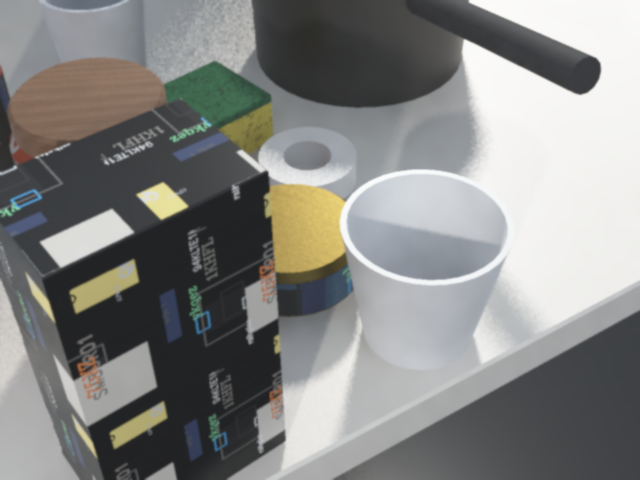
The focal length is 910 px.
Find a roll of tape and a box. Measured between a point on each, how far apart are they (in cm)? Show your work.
Roll of tape: pixel (311, 152), depth ~ 61.6 cm
Box: pixel (148, 298), depth ~ 33.4 cm
Offset in the image plane ~ 9.9 cm
Depth offset = 61.6 - 33.4 = 28.2 cm
Total distance = sqrt(offset in the image plane**2 + depth offset**2) = sqrt(9.9**2 + 28.2**2) = 29.9 cm
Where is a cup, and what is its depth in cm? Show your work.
Pixel: (423, 246)
Opposite edges: (374, 351), (450, 173)
Size in pixels = sqrt((450 - 374)**2 + (351 - 173)**2) = 194 px
True size ~ 10.5 cm
Depth = focal length * true size / size in pixels = 910 * 10.5 / 194 = 49.3 cm
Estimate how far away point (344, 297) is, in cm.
52.1
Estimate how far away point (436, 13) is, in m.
0.586
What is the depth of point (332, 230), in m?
0.519
